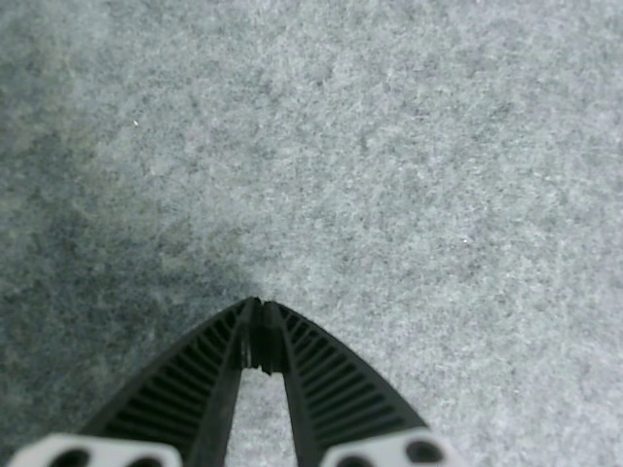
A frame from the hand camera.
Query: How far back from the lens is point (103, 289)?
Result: 0.13 m
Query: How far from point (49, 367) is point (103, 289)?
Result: 0.03 m
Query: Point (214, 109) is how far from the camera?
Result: 0.14 m
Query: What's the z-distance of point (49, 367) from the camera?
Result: 0.13 m
